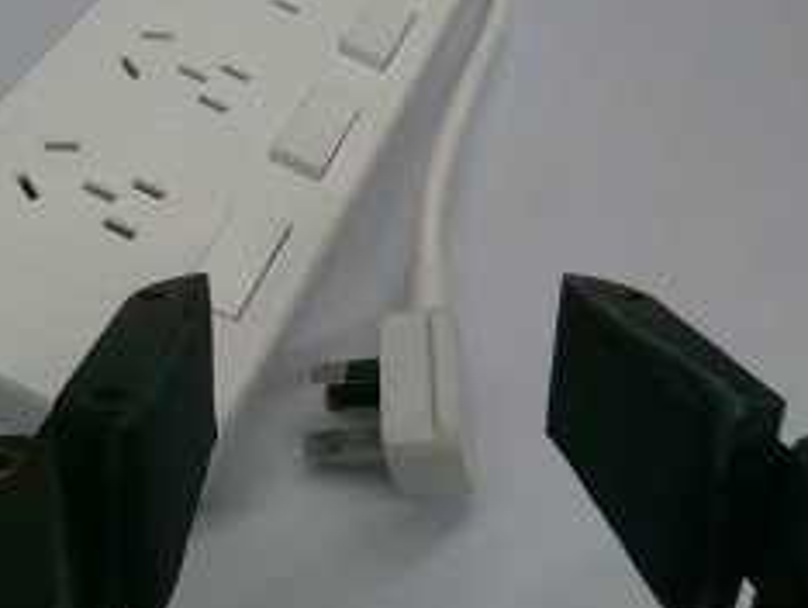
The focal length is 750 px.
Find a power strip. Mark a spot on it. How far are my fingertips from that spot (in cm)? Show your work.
Where the fingertips would meet: pixel (403, 371), depth ≈ 11.2 cm
Power strip: pixel (174, 153), depth ≈ 18.1 cm
Forward = object depth - fingertip depth = 18.1 - 11.2 = 6.9 cm
Right of the fingertips ≈ -4.9 cm
Down from the fingertips ≈ -4.8 cm
Total distance = √(forward² + right² + down²) = √(6.9² + (-4.9)² + (-4.8)²) = 9.7 cm
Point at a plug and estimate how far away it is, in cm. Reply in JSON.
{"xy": [409, 385], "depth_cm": 15.3}
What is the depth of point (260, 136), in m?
0.188
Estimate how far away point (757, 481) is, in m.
0.077
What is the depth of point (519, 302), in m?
0.202
